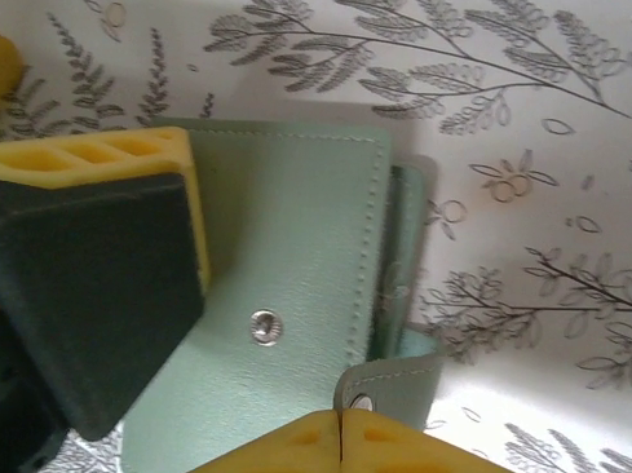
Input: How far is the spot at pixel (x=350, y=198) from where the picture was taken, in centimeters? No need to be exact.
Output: Maybe 12 cm.
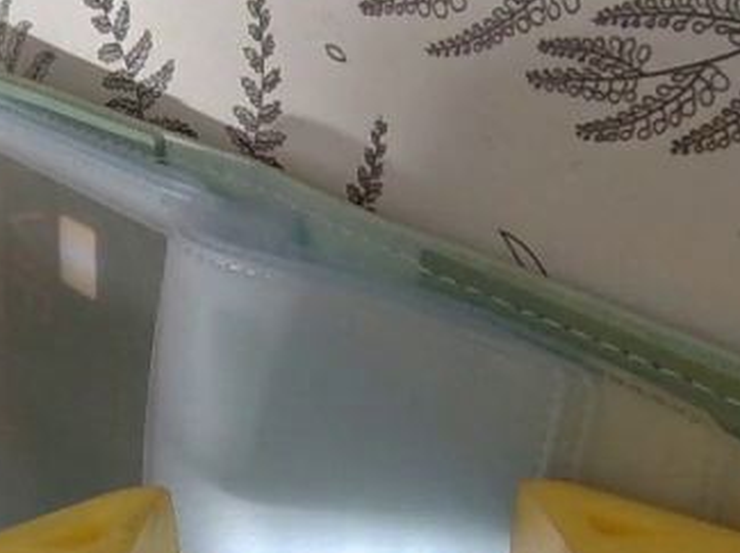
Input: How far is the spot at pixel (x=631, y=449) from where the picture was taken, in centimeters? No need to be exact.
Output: Maybe 9 cm.
